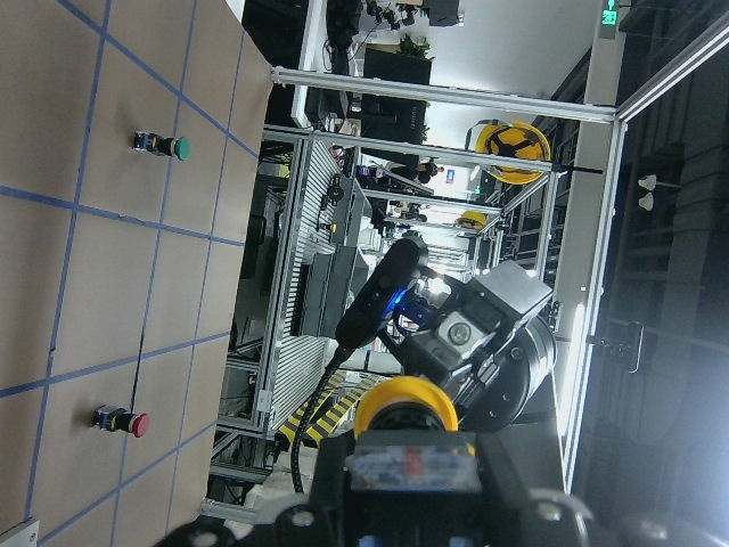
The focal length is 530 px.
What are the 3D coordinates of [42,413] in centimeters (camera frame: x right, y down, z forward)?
(-44.8, 19.2, 72.0)

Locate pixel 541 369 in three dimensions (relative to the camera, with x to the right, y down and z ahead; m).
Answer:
(0.118, 0.066, 0.360)

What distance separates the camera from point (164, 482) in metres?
1.15

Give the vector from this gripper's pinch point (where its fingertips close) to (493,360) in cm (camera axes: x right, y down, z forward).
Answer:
(5.7, -1.0, 13.2)

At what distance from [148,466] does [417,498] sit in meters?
1.09

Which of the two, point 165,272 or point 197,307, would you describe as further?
point 197,307

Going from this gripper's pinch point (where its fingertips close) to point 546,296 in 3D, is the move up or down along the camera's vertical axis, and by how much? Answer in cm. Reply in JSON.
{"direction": "up", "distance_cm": 4.5}

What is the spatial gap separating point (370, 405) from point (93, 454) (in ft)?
2.79

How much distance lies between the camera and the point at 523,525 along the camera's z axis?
0.11 metres

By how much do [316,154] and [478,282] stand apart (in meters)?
1.96

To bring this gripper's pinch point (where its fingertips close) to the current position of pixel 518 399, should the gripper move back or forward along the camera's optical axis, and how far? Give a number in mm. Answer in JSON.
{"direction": "forward", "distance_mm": 135}

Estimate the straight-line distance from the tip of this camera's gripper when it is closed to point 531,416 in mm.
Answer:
271

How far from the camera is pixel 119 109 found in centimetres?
77.6

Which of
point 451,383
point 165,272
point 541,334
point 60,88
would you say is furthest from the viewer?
point 165,272

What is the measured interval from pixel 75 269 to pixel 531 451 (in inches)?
25.61

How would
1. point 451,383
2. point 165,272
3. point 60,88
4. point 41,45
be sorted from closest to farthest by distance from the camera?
1. point 451,383
2. point 41,45
3. point 60,88
4. point 165,272

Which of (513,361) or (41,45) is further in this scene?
(41,45)

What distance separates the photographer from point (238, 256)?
1.38 m

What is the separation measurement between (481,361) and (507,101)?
1265mm

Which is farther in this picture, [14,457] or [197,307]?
[197,307]

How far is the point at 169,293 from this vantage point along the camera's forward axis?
103.1 centimetres

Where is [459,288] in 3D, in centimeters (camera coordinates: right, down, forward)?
(5.5, 1.0, 32.5)

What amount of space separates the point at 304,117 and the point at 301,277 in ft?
2.14

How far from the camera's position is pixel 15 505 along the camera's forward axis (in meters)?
0.69

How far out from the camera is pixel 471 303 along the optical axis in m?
0.27

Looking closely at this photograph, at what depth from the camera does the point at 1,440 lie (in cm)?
65.0

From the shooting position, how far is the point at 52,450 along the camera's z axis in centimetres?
75.2
